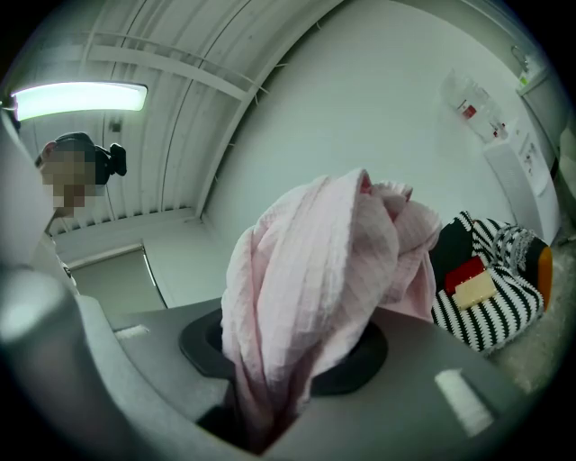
Q: Of the spot at (312, 103) and the spot at (235, 175), which one is farther from the camera?
A: The spot at (235, 175).
Q: The spot at (252, 191) is how far from the camera?
A: 5.2 ft.
Q: Is the spot at (173, 257) out past 3.2 ft from the camera?
A: Yes.
